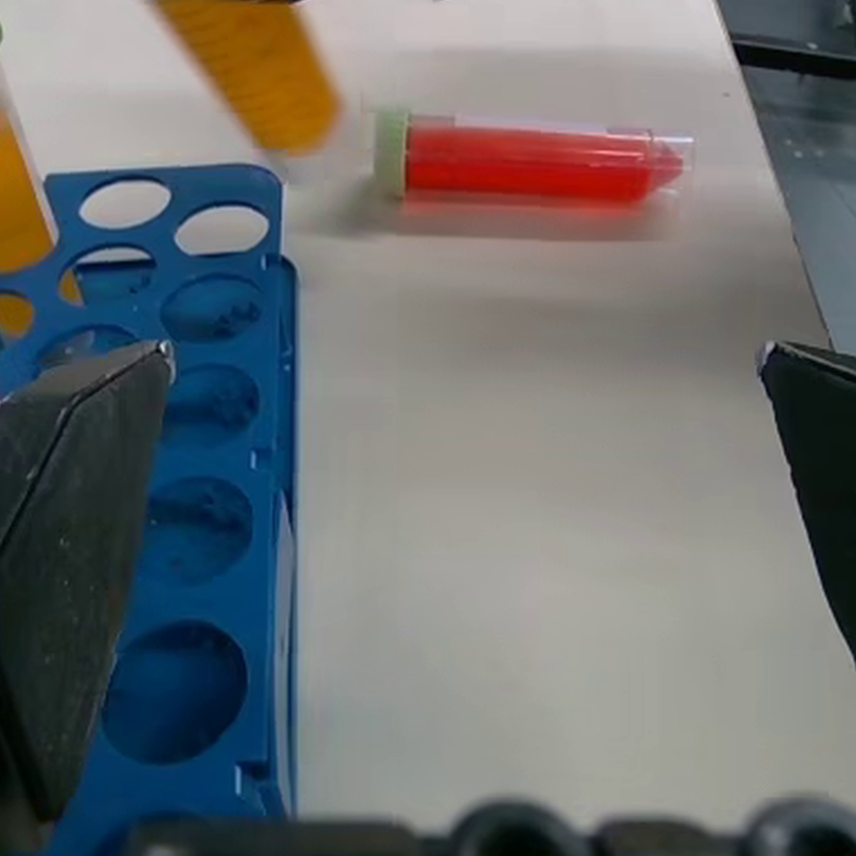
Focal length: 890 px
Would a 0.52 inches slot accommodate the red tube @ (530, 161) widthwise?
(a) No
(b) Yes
(a) No
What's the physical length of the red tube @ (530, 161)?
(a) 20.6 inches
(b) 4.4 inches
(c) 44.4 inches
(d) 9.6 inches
(b) 4.4 inches
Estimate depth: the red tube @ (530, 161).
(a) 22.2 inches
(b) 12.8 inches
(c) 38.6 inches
(b) 12.8 inches
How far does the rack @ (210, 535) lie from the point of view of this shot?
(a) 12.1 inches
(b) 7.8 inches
(b) 7.8 inches
